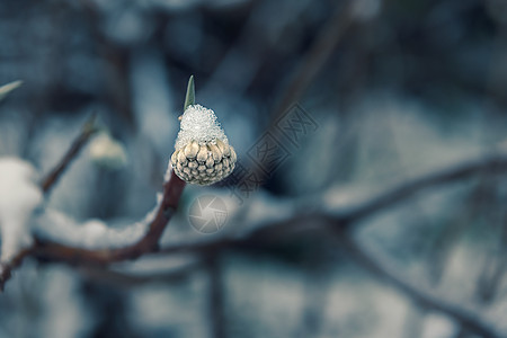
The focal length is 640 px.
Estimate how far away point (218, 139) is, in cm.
17.4
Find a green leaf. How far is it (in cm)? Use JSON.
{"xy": [189, 94], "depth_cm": 16.7}
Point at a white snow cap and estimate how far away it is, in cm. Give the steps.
Location: (199, 126)
Endpoints: (180, 129), (220, 126)
Size in pixels = sqrt((220 - 180)^2 + (129 - 126)^2) = 40 px
Real size: about 1.1 cm
Distance from the camera = focal length * real size / size in pixels = 640 * 1.1 / 40 = 17.6 cm
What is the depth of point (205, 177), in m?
0.168
